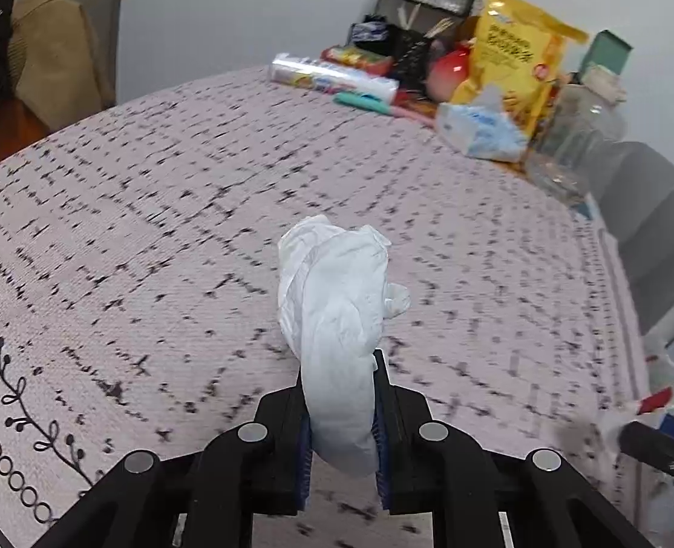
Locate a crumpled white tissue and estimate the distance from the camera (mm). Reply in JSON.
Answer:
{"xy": [336, 304], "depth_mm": 104}

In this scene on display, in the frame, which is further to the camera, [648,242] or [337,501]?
[648,242]

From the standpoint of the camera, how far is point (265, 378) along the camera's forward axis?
19.4 cm

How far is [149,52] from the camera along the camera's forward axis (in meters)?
1.256

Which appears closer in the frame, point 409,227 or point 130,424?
point 130,424

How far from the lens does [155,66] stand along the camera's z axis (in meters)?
1.289

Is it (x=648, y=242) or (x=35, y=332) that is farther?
(x=648, y=242)

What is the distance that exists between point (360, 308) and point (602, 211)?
94.4 centimetres

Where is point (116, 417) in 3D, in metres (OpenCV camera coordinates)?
(-0.111, 0.072, 0.153)

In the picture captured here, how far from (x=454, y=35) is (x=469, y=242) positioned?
0.643 metres

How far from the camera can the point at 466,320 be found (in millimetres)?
266

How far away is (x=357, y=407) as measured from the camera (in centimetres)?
9.5

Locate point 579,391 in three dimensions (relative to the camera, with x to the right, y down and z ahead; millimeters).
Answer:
(192, 94, 240)

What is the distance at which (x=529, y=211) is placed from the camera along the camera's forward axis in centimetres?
44.0

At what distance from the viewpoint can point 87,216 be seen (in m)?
0.240

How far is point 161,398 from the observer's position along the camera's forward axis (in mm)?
169

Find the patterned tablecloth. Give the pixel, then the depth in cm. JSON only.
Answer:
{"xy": [97, 243], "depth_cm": 22.5}
